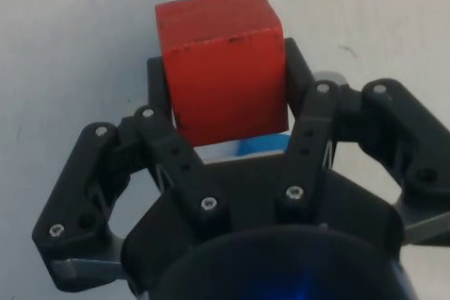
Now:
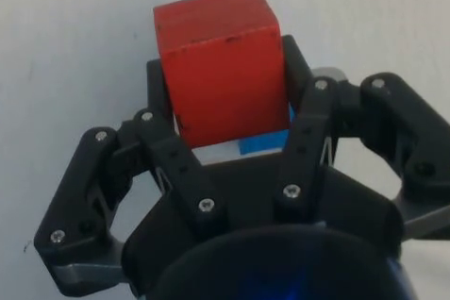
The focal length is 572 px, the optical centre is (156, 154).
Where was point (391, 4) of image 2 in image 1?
[389, 71]
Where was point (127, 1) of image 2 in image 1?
[122, 67]
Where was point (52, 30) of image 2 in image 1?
[41, 95]
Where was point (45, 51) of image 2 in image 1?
[34, 115]
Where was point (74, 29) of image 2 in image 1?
[64, 94]
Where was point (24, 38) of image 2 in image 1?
[11, 102]
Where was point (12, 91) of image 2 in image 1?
out of view
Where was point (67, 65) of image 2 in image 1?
[57, 128]
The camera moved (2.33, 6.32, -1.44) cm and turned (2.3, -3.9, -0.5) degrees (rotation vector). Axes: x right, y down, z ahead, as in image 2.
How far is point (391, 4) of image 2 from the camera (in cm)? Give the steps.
In image 1: (389, 71)
Lens distortion: small
Without the rotation = (389, 71) rotated by (-2.3, 3.9, 0.5) degrees = (435, 94)
Parallax in y = 94 - 4 = 90 px
Pixels from centre = 94 - 154 = -60 px
Depth = (focal length × move down - pixels from centre × move ahead) / parallax = (572 × 6.32 - (-60) × (-1.44)) / 90 = (3615.04 - 86.4) / 90 = 3528.64 / 90 = 39.2 cm
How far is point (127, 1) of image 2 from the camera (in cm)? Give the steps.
In image 1: (122, 67)
Lens distortion: small
Without the rotation = (122, 67) rotated by (-2.3, 3.9, 0.5) degrees = (162, 90)
Parallax in y = 90 - 1 = 89 px
Pixels from centre = 90 - 154 = -64 px
Depth = (focal length × move down - pixels from centre × move ahead) / parallax = (572 × 6.32 - (-64) × (-1.44)) / 89 = (3615.04 - 92.16) / 89 = 3522.88 / 89 = 39.6 cm
